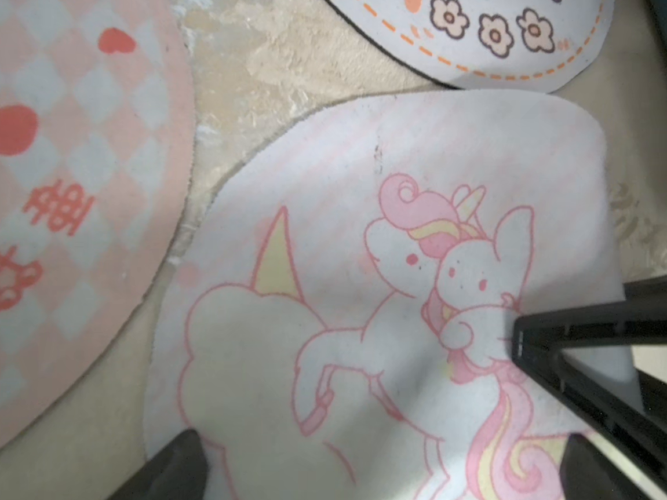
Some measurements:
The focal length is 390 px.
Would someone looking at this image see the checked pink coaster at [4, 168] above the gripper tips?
yes
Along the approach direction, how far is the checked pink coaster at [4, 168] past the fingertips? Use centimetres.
2.0
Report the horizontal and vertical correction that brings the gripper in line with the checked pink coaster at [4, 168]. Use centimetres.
left 8.5 and up 6.1
